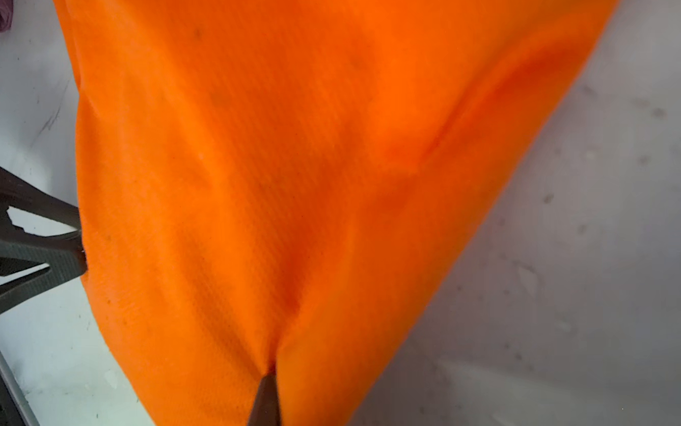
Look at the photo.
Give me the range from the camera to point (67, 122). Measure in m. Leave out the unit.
0.198

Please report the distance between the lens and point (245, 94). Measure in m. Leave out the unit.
0.071

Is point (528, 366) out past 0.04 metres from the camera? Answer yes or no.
Yes

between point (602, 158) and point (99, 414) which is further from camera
point (99, 414)

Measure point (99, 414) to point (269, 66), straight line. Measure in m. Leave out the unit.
0.256

